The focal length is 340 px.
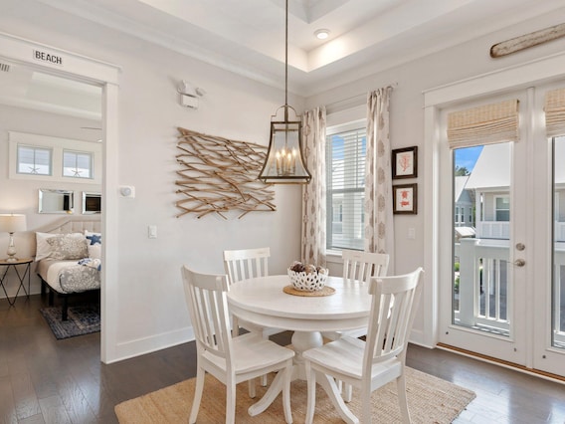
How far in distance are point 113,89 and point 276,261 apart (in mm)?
2532

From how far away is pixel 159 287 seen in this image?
322 centimetres

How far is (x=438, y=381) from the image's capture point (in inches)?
102

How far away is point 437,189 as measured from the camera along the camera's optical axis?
332cm

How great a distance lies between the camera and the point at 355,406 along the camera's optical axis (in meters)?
2.28

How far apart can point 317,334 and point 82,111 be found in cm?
544

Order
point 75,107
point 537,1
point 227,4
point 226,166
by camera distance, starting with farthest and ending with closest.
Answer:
point 75,107 → point 226,166 → point 227,4 → point 537,1

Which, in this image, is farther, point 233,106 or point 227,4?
point 233,106

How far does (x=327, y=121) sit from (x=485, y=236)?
2.16m

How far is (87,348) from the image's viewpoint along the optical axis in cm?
318

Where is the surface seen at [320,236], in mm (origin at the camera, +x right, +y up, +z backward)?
(471, -301, -4205)

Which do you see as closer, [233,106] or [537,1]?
[537,1]

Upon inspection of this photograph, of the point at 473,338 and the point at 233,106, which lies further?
the point at 233,106

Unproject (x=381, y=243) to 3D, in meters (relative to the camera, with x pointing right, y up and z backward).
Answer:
(1.02, -0.32, -3.53)

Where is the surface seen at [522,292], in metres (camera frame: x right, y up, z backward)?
(1.99, -0.66, -2.84)

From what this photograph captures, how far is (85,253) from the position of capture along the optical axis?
5.27 m

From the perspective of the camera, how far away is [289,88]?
14.2 feet

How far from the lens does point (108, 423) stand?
80.6 inches

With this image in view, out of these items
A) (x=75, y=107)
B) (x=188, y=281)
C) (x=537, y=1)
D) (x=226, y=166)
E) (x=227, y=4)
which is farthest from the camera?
(x=75, y=107)

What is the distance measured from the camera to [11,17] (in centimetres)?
244

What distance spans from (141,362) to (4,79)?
4006 millimetres

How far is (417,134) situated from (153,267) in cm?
286

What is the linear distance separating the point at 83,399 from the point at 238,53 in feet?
10.8
